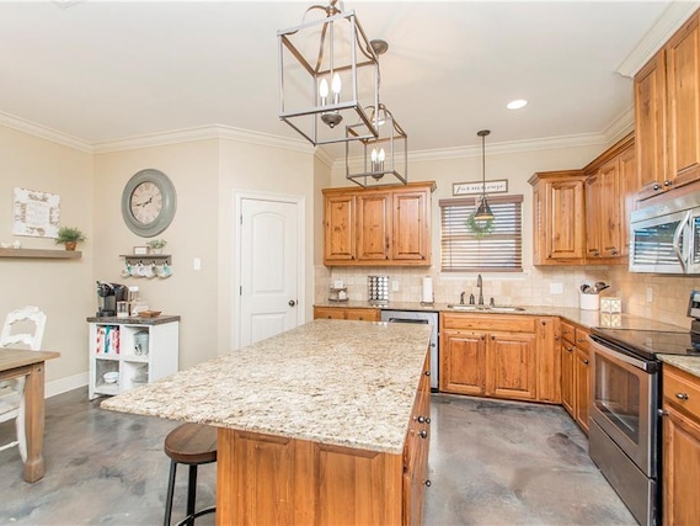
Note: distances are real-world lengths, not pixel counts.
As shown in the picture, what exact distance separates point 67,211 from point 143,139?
1133 millimetres

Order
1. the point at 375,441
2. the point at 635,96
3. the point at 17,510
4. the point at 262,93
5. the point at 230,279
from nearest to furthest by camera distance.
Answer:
the point at 375,441
the point at 17,510
the point at 635,96
the point at 262,93
the point at 230,279

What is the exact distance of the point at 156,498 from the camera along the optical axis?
202 cm

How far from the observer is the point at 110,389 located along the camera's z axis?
141 inches

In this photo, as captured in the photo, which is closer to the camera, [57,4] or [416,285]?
[57,4]

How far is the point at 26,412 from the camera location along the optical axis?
215cm

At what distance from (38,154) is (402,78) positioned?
3.69 meters

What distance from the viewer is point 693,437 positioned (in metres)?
1.45

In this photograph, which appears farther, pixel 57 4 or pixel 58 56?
pixel 58 56

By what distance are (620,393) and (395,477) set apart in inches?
68.9

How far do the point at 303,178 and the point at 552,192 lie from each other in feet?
8.52

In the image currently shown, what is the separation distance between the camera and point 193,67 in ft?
8.25

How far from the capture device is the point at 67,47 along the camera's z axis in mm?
2310

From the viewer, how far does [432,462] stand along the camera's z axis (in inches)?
92.5

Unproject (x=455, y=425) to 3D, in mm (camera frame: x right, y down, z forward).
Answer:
(876, 1341, 2896)

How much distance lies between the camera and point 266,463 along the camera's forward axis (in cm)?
108

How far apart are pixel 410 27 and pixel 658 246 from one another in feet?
6.25

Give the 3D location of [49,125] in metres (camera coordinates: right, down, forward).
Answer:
(-2.98, -1.37, 3.56)

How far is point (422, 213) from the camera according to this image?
389 centimetres

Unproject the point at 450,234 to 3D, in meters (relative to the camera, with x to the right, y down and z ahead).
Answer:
(1.20, -0.33, 4.15)

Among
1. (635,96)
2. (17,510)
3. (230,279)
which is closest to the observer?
(17,510)

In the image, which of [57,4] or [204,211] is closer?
[57,4]

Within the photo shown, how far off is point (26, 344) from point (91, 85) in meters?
1.98
